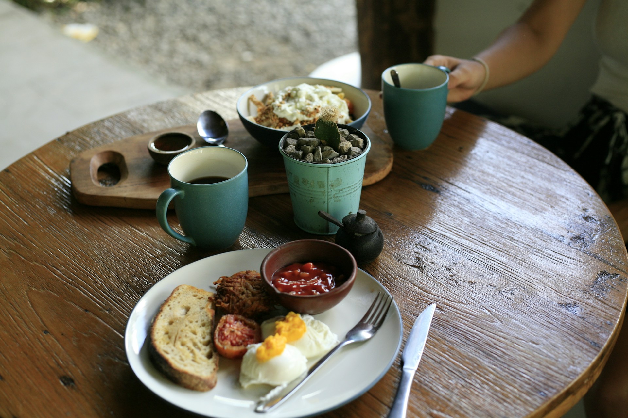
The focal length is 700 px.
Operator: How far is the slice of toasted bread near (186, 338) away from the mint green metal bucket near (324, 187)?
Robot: 9.2 in
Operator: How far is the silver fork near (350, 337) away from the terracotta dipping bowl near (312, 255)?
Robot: 3.8 in
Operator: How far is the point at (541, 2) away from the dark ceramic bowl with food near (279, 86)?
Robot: 19.0 in
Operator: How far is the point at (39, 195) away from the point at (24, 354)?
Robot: 11.2 in
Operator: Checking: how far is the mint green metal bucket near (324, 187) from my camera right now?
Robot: 30.6 in
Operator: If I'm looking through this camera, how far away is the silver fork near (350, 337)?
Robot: 25.5 in
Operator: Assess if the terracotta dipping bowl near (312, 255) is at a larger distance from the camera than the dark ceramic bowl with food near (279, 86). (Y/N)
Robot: N
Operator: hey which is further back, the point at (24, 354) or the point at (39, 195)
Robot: The point at (39, 195)
